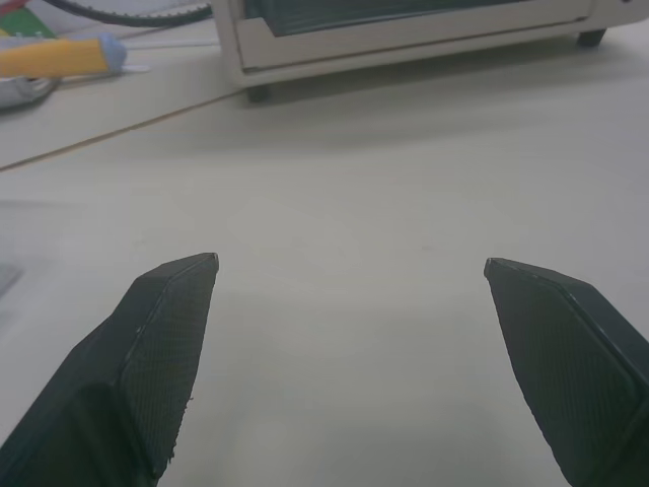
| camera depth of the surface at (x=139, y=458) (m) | 0.06 |
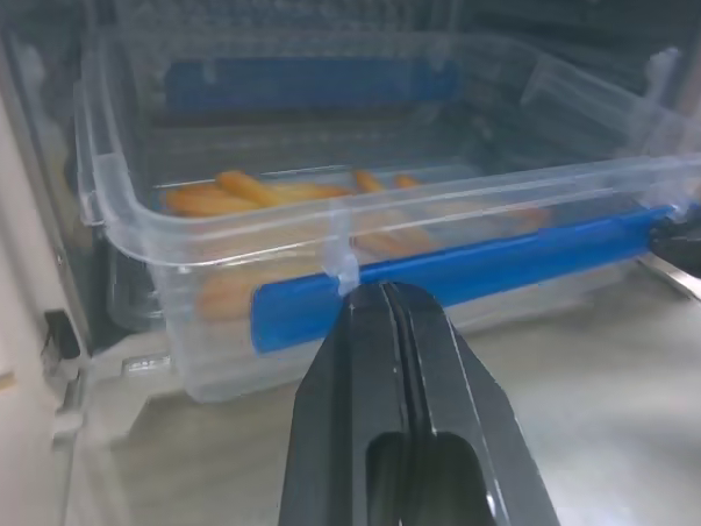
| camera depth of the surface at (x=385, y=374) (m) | 0.07 |
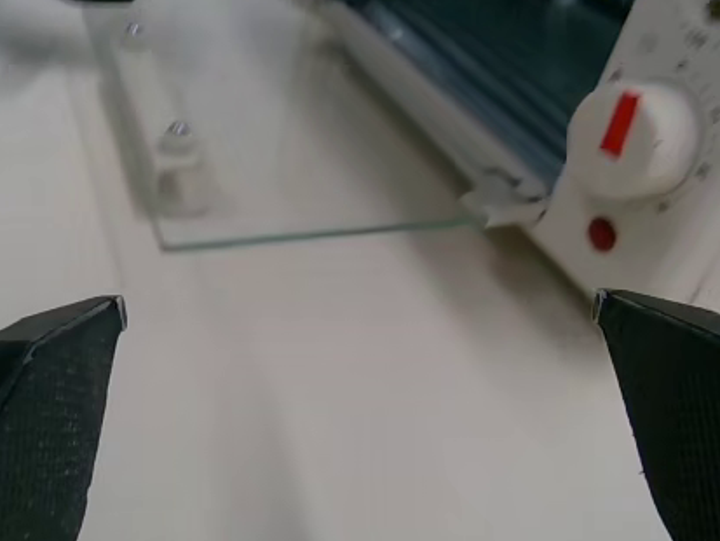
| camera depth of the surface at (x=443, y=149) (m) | 0.33 |
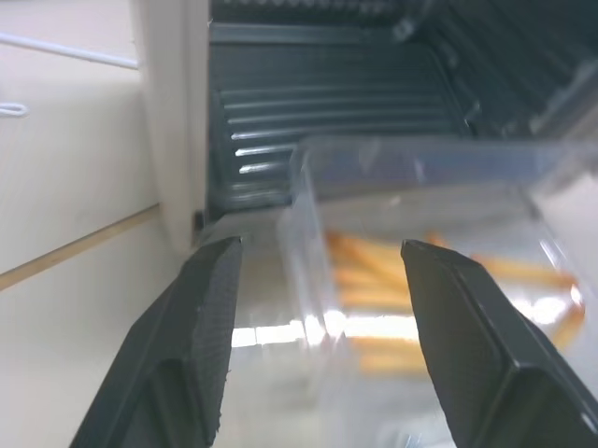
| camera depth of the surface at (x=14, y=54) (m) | 0.30 |
